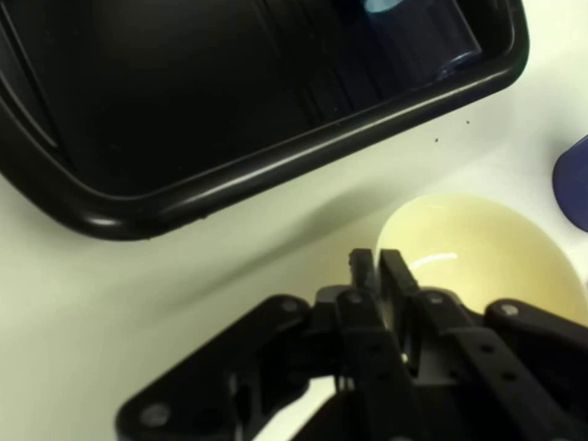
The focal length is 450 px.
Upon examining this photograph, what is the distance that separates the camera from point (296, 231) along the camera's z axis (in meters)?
0.197

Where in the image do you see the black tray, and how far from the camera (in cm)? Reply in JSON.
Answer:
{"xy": [261, 175], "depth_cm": 16.7}

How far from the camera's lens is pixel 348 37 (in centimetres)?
22.1

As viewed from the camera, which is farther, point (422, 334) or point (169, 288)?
point (169, 288)

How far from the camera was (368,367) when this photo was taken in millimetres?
91

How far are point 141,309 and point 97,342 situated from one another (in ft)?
0.062

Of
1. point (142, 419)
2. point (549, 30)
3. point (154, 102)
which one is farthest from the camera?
point (549, 30)

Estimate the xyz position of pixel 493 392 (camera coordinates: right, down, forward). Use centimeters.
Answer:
(3.7, 3.2, 8.4)

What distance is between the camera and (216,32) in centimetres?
20.1

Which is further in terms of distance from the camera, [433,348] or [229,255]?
[229,255]

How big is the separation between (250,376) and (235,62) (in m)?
0.147

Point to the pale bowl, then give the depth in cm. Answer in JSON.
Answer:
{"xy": [482, 251], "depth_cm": 18.9}

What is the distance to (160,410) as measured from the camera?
0.085m

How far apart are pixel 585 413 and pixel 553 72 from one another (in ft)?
0.743

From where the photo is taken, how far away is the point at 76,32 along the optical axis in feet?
0.595

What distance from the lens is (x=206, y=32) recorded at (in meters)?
0.199

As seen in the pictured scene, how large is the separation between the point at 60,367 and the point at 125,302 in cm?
3.1

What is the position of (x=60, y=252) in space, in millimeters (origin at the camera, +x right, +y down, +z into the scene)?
(-87, 12, 166)

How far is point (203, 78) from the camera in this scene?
19.5cm
